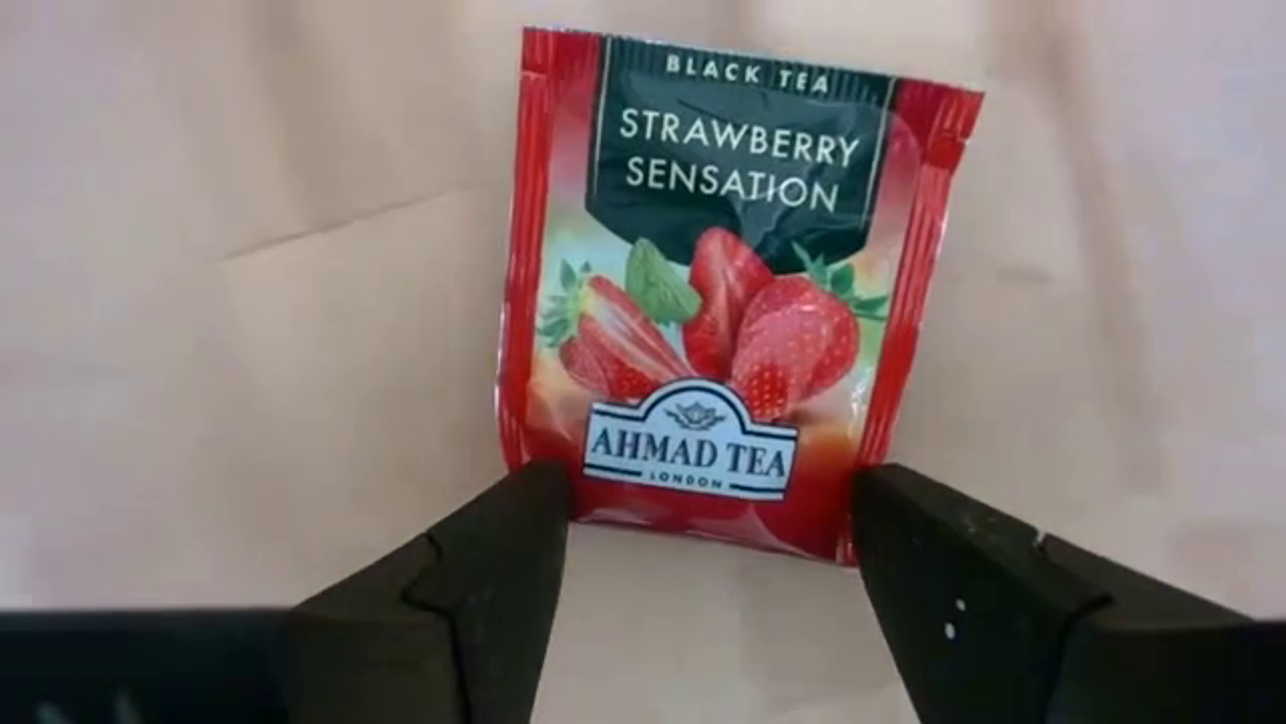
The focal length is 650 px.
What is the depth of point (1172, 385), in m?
0.11
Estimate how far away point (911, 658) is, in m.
0.09
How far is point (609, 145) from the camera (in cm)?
9.0
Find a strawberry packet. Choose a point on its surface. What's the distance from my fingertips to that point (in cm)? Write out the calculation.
Where the fingertips would meet: pixel (710, 470), depth ≈ 10.9 cm
Strawberry packet: pixel (734, 177), depth ≈ 9.0 cm
Forward = object depth - fingertip depth = 9.0 - 10.9 = -1.9 cm
Right of the fingertips ≈ 0.1 cm
Down from the fingertips ≈ -4.4 cm
Distance = √(forward² + right² + down²) = √((-1.9)² + 0.1² + (-4.4)²) = 4.8 cm
